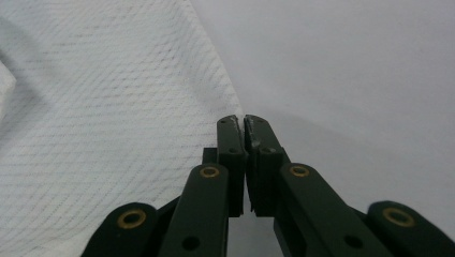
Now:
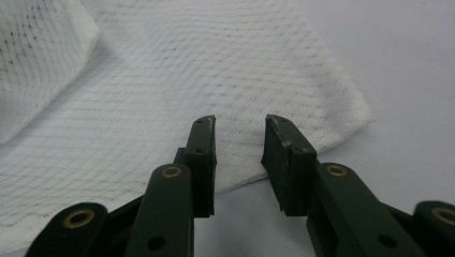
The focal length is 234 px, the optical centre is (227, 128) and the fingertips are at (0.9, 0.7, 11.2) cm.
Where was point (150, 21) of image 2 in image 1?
[83, 58]
